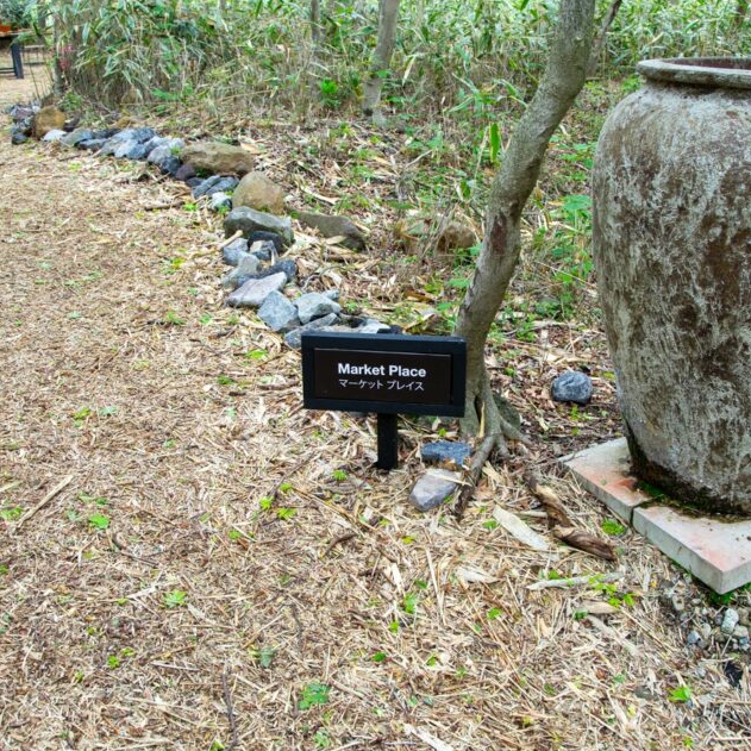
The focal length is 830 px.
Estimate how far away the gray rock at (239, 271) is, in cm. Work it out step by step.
Edge pixels: (256, 257), (229, 289)
True size ≈ 19.3 cm
Size in the image = sqrt((256 - 229)^2 + (289 - 257)^2) = 42 px
Depth = focal length * true size / size in the image = 830 * 19.3 / 42 = 381.4 cm
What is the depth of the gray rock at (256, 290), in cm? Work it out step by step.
Edge pixels: (234, 307), (283, 272)
True size ≈ 26.4 cm
Size in the image = sqrt((283 - 234)^2 + (307 - 272)^2) = 60 px
Depth = focal length * true size / size in the image = 830 * 26.4 / 60 = 365.2 cm
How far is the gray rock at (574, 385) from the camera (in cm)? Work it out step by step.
Edge pixels: (550, 387), (592, 387)
True size ≈ 16.2 cm
Size in the image = 592 - 550 = 42 px
Depth = focal length * true size / size in the image = 830 * 16.2 / 42 = 320.1 cm
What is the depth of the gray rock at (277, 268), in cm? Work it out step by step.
Edge pixels: (257, 276), (297, 267)
True size ≈ 18.7 cm
Size in the image = sqrt((297 - 257)^2 + (276 - 267)^2) = 41 px
Depth = focal length * true size / size in the image = 830 * 18.7 / 41 = 378.6 cm
